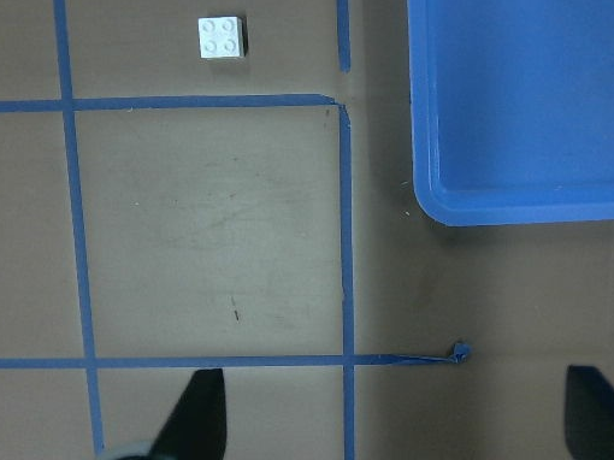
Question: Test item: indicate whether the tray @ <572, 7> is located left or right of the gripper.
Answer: Right

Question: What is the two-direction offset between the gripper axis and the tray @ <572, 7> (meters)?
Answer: Right by 0.167 m, then up by 0.160 m

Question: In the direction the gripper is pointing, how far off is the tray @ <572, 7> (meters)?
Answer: Roughly 0.329 m

